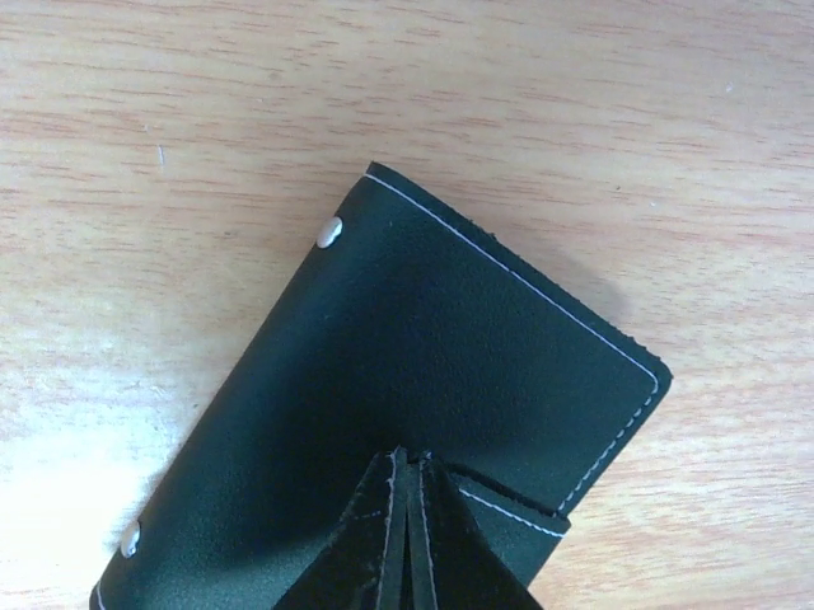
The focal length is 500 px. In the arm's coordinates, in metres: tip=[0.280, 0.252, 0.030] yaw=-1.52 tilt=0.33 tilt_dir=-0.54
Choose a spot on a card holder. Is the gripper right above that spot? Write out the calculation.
Card holder: pixel (420, 356)
Spot straight below the gripper: (406, 478)
Error right in the image: about 0.003 m
Error up in the image: about 0.023 m
Image right, in the arm's axes = (cos(yaw), sin(yaw)) = (cos(-1.52), sin(-1.52)) = (0.051, -0.999)
Image up, in the arm's axes = (-sin(yaw), cos(yaw)) = (0.999, 0.051)
Move = error right * image right + error up * image up = 0.003 * (0.051, -0.999) + 0.023 * (0.999, 0.051) = (0.023, -0.002) m
Goal = tip + move = (0.280, 0.252) + (0.023, -0.002) = (0.303, 0.250) m
Length of the move = sqrt(0.023^2 + (-0.002)^2) = 0.023 m
Lined up (within 0.02 m)? 0.023 >= 0.02, so no
